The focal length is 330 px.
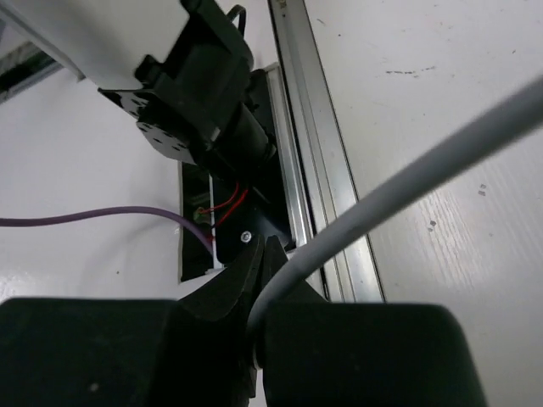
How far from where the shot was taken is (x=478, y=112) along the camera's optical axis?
9.95 inches

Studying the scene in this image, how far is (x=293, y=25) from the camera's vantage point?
37.4 centimetres

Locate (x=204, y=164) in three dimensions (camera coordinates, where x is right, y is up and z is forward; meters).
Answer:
(-0.060, 0.029, 0.265)

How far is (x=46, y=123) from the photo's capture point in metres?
0.504

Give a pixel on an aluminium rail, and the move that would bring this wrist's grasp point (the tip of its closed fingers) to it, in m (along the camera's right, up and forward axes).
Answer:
[314,127], offset (0.039, 0.088, 0.161)

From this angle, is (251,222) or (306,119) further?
(306,119)

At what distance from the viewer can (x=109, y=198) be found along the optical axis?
381mm

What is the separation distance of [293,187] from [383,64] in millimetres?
143

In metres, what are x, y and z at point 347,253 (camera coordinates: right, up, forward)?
(0.052, -0.040, 0.253)

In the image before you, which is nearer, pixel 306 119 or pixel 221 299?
pixel 221 299

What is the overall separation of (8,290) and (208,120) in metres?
0.373

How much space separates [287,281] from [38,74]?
699 millimetres

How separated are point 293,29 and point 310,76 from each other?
0.078 m

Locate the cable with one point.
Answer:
(407, 174)

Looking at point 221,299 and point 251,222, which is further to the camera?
point 251,222

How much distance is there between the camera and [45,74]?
1.860 ft

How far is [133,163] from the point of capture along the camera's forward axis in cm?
38.7

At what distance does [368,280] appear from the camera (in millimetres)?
240

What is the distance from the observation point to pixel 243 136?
262mm
